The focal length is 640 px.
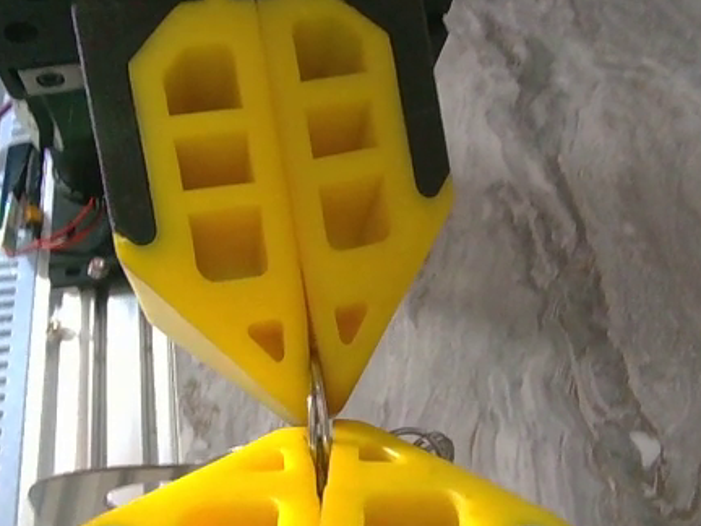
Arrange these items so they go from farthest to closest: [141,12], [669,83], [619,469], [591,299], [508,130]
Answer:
1. [669,83]
2. [508,130]
3. [591,299]
4. [619,469]
5. [141,12]

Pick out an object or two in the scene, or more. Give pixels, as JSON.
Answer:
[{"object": "keyring", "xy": [318, 401]}]

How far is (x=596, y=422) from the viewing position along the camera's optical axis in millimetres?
428

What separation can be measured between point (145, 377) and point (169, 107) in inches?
13.54

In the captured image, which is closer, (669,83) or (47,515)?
(47,515)

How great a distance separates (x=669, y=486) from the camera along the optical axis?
1.350ft

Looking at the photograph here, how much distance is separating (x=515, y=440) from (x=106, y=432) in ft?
0.834

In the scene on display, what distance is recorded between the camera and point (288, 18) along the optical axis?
9.2 centimetres

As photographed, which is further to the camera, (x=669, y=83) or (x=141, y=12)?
(x=669, y=83)

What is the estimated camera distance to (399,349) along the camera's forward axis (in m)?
0.438

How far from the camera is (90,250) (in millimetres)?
438

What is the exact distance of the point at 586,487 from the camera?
40.4 centimetres

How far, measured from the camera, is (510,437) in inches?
16.34

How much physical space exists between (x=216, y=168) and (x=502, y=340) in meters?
0.385

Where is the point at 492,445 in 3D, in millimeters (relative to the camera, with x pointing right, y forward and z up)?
(88, 411, -114)

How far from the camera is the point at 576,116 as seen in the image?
591 millimetres

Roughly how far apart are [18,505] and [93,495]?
0.159 ft

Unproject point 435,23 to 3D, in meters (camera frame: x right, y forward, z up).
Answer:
(0.019, 0.143, 0.055)
